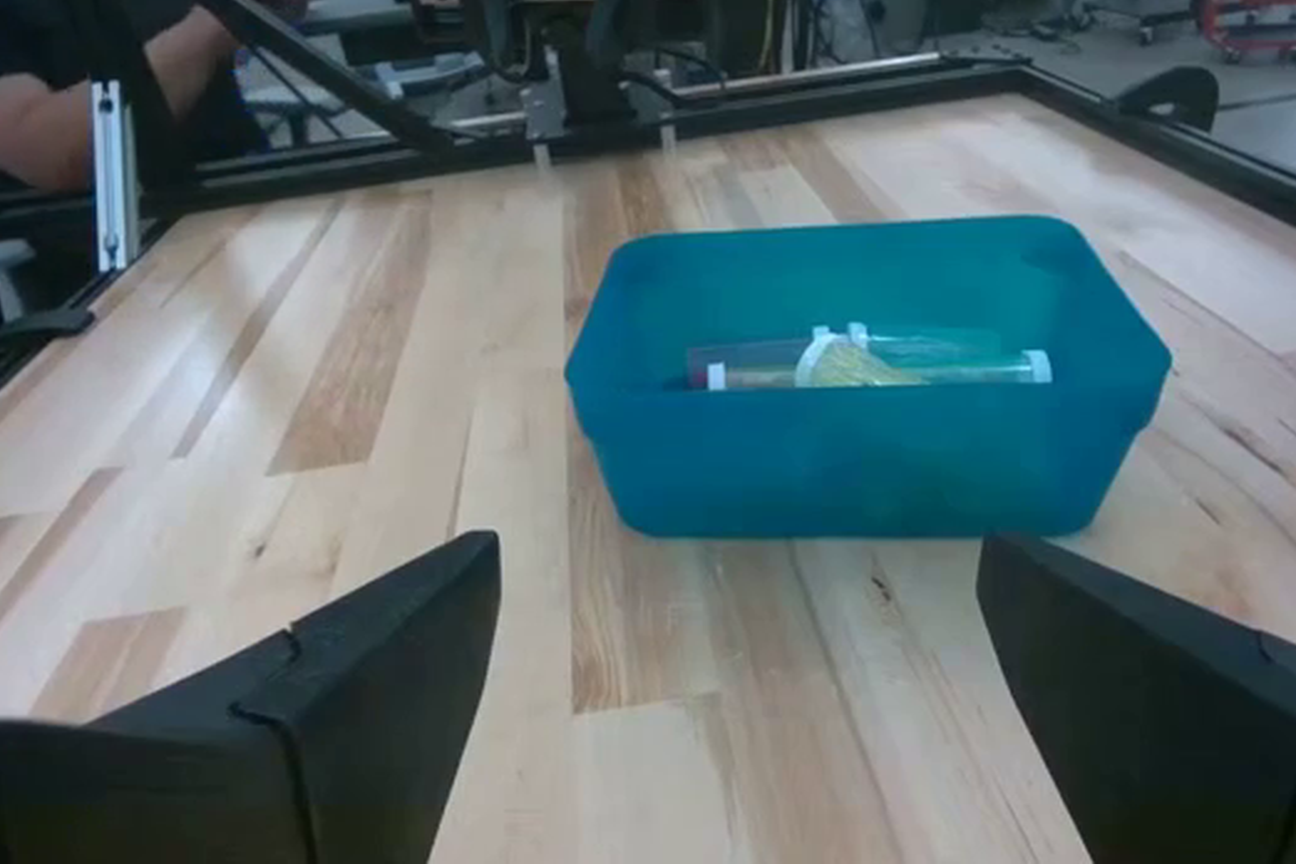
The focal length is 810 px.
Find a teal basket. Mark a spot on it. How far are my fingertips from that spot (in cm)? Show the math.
Where the fingertips would meet: at (743, 558), depth ≈ 10.9 cm
Teal basket: at (974, 458), depth ≈ 24.9 cm
Forward = object depth - fingertip depth = 24.9 - 10.9 = 14.0 cm
Right of the fingertips ≈ 8.5 cm
Down from the fingertips ≈ -0.7 cm
Total distance = √(forward² + right² + down²) = √(14.0² + 8.5² + (-0.7)²) = 16.4 cm
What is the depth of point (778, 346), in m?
0.333
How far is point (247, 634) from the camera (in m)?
0.279
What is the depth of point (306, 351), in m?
0.445
